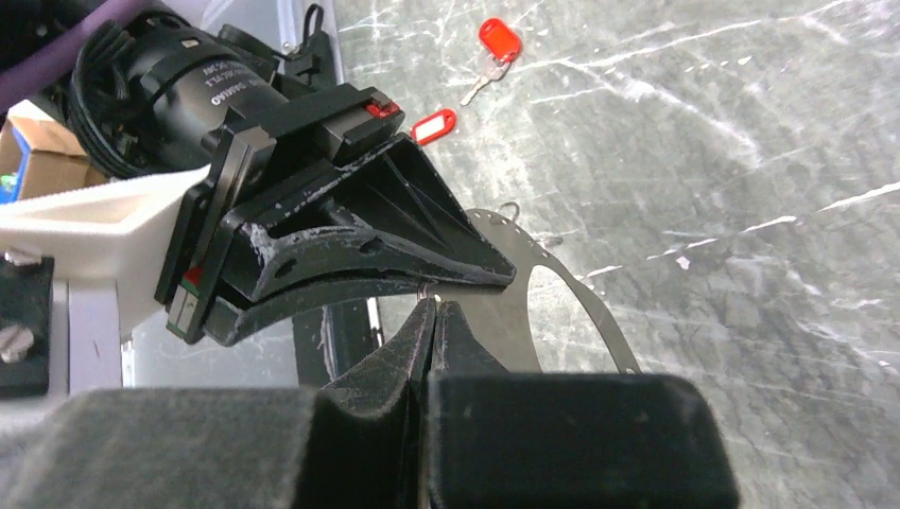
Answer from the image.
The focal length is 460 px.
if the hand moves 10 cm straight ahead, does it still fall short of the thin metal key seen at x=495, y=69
yes
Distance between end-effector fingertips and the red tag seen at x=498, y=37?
about 30.2 cm
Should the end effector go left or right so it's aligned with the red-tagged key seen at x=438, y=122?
left
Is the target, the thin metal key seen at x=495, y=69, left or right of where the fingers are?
right
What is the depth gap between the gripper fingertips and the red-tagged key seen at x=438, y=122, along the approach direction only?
about 26.4 cm
